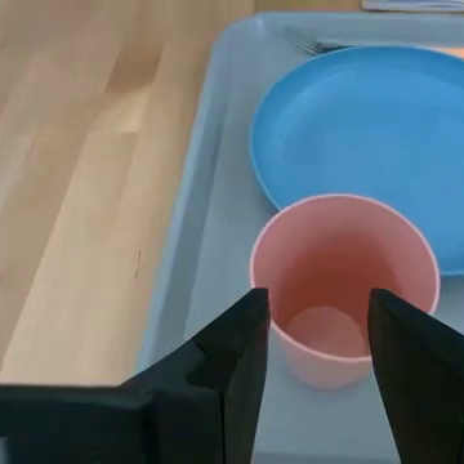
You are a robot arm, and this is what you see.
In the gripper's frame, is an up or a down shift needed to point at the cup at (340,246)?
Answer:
Move the gripper down.
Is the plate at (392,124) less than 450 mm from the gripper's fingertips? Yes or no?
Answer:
yes
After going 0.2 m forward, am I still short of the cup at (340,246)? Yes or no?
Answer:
no
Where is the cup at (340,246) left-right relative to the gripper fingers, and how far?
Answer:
For the cup at (340,246): 2.3 cm right.
